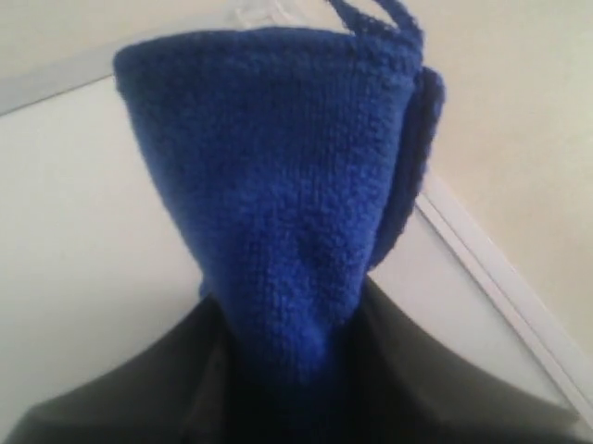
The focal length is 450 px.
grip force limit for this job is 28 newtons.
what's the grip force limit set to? the grip force limit is 28 newtons.
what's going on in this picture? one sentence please a dark blue knitted or terry cloth is bunched up between the dark gripper fingers, with a white surface and a beige area behind it.
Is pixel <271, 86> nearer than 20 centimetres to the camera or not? Yes
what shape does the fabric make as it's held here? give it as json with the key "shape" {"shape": "bunched, wide at the top and narrowing toward the bottom"}
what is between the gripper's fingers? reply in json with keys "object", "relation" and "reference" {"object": "blue cloth", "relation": "between", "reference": "gripper fingers"}
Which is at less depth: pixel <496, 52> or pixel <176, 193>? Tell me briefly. Going with pixel <176, 193>.
